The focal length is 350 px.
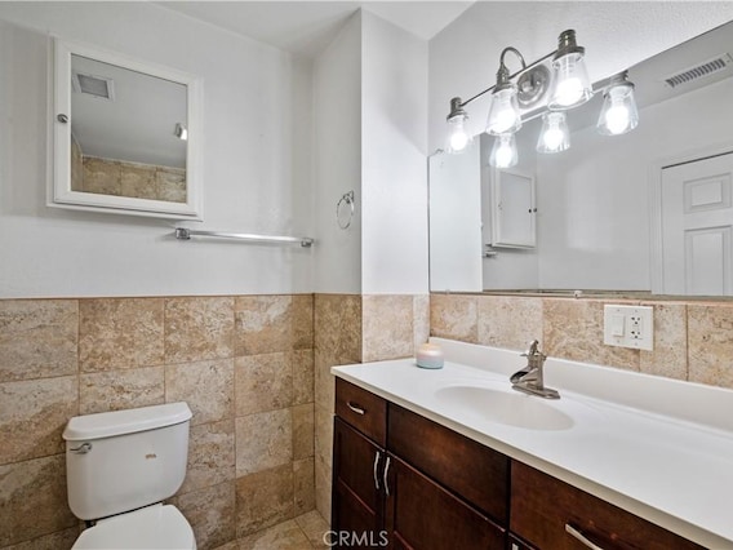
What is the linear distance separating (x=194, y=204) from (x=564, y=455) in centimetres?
156

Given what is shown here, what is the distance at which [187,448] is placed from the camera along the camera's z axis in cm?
147

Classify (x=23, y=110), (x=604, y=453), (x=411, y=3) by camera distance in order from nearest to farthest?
(x=604, y=453) < (x=23, y=110) < (x=411, y=3)

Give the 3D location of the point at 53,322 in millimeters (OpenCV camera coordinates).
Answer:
(-1190, 179, 1319)

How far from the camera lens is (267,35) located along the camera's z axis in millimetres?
1740

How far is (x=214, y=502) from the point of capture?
1.60 meters

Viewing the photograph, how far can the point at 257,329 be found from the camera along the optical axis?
1.73 meters

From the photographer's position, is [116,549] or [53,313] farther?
[53,313]

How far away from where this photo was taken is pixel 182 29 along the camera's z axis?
160 cm

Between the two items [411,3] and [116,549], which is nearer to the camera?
[116,549]

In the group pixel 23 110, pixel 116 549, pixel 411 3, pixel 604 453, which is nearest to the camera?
pixel 604 453

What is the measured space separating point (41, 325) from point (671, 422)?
2036 millimetres

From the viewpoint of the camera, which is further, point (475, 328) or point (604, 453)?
point (475, 328)

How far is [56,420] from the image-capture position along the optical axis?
1.31 metres

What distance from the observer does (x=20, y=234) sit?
50.4 inches

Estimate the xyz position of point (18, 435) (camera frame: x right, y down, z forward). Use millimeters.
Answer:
(-1263, 583, 1258)

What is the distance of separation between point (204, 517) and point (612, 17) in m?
2.46

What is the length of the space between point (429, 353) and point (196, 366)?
1037 mm

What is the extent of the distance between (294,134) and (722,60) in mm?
1638

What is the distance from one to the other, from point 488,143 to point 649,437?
1.20 metres

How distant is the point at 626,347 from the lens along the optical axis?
1.04 meters

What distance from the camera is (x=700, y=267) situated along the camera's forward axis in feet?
3.06

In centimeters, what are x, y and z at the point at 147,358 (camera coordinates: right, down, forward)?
(-93, 35, 148)
